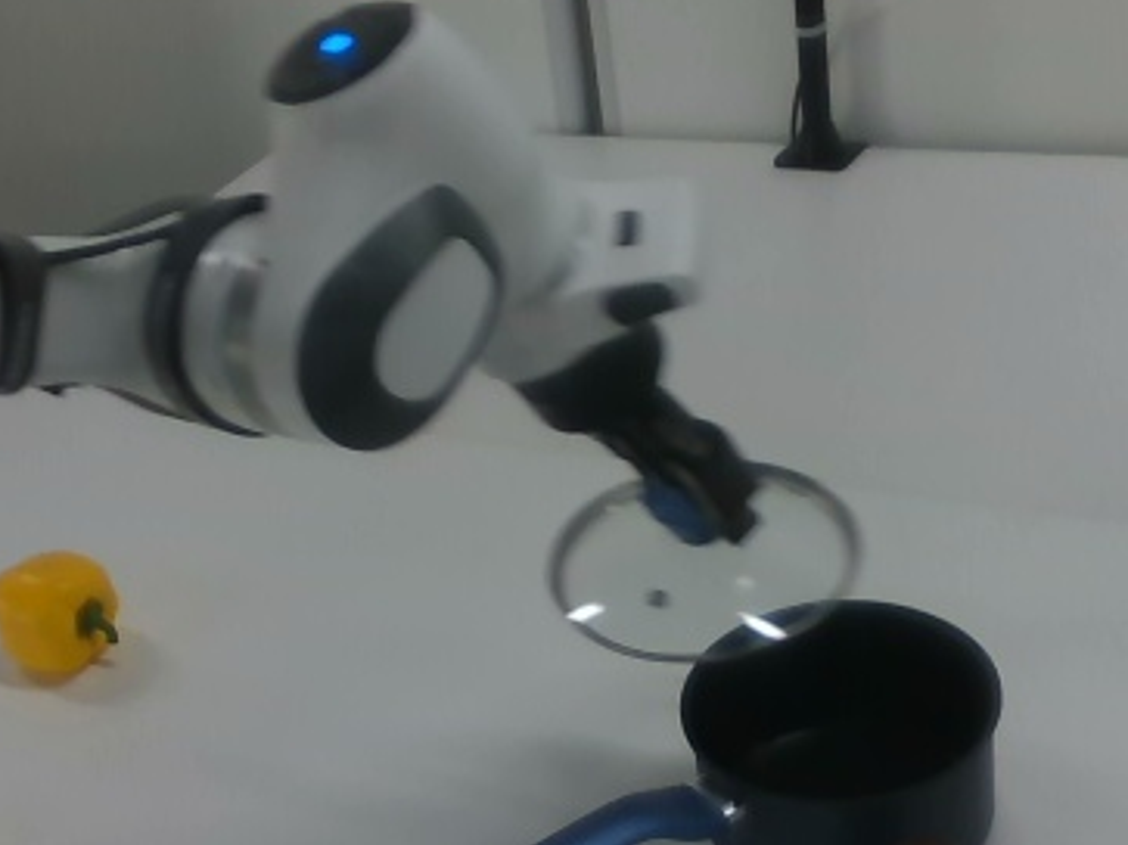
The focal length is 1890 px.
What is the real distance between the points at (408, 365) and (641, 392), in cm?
17.1
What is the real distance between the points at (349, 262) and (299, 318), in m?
0.030
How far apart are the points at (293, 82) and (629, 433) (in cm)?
26.2
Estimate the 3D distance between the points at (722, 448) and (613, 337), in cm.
7.8
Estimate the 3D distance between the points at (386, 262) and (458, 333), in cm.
4.5
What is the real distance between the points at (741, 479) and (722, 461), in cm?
3.0
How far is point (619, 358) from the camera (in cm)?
87.9
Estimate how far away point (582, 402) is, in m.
0.886
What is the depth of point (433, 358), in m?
0.765
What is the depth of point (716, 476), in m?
0.913
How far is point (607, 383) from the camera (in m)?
0.882
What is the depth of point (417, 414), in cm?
77.4
